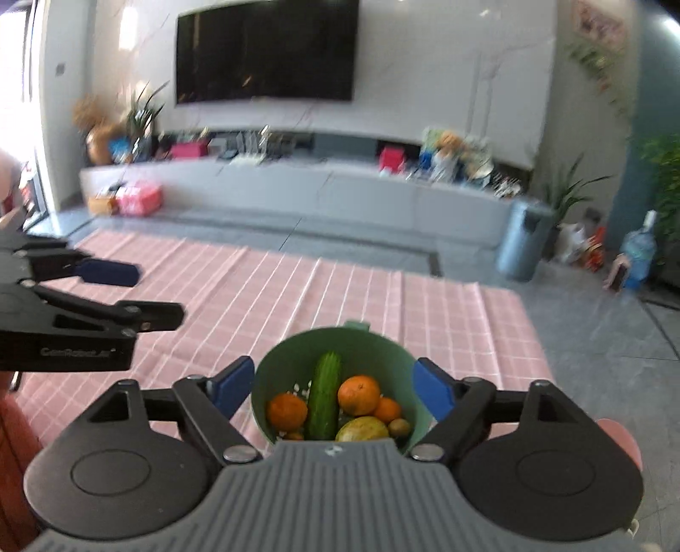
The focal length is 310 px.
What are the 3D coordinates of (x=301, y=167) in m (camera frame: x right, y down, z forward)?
(-0.190, -0.672, 1.716)

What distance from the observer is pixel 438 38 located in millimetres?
1327

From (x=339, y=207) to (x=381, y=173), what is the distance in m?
0.306

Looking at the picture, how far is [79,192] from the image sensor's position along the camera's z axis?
210.8cm

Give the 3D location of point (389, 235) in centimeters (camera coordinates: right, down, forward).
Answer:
(29.9, -27.8, 173.7)

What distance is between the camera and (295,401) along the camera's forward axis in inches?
12.98

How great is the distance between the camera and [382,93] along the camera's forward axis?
5.216ft

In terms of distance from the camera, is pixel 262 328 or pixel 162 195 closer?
pixel 262 328

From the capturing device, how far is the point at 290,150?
1.870 m

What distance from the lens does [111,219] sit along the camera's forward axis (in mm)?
1778

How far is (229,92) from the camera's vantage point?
5.375ft

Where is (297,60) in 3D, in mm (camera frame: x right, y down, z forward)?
(-216, -1285, 1481)

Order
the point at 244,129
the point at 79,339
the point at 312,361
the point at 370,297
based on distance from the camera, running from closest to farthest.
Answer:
the point at 79,339
the point at 312,361
the point at 370,297
the point at 244,129

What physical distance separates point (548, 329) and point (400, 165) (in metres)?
1.186

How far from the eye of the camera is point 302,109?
1.724m

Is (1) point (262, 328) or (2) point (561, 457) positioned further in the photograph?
(1) point (262, 328)

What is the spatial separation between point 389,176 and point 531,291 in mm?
976

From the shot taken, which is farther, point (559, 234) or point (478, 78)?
point (559, 234)

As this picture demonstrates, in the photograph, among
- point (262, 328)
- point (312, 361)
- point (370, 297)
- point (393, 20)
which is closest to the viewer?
point (312, 361)

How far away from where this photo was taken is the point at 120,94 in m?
1.719

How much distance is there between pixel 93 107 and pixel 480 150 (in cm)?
286.8

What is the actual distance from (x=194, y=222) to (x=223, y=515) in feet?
6.381

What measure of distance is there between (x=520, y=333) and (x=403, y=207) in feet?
4.266
